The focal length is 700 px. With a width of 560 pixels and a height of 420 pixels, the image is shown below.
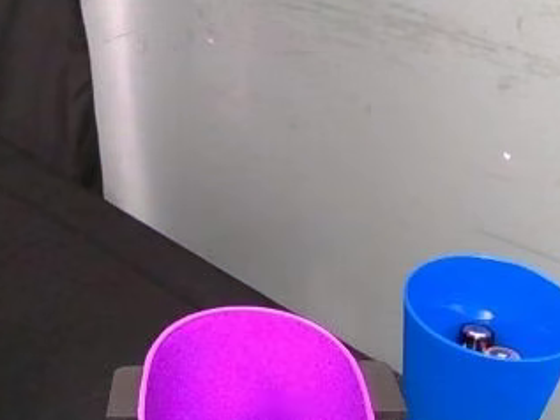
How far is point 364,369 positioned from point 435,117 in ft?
2.000

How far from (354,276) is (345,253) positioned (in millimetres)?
31

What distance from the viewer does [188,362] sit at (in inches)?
6.54

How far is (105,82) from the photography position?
109.6cm

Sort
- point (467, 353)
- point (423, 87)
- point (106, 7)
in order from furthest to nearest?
1. point (106, 7)
2. point (423, 87)
3. point (467, 353)

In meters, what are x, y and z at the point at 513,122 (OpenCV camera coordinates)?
(0.222, -0.085, 0.691)

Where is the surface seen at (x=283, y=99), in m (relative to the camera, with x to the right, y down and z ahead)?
(0.003, -0.138, 0.868)

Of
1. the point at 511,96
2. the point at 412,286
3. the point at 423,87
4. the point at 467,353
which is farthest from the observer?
the point at 423,87

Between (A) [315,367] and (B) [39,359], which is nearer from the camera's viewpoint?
(A) [315,367]

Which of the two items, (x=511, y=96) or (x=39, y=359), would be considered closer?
(x=39, y=359)

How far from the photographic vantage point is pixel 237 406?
0.573 feet

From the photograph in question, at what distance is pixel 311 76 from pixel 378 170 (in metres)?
0.135

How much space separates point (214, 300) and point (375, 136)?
13.30 inches

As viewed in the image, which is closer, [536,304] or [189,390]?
[189,390]

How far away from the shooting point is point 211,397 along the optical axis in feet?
0.565

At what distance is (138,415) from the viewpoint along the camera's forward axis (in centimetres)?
14.6

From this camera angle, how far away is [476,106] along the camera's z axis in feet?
2.329

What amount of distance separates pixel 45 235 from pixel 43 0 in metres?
0.437

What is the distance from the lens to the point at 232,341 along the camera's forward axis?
0.168m

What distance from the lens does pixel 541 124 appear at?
67.5 cm

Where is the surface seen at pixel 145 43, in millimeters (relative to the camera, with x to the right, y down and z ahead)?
(-197, -246, 997)

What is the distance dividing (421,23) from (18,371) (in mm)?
502

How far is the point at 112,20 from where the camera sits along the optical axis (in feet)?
3.361
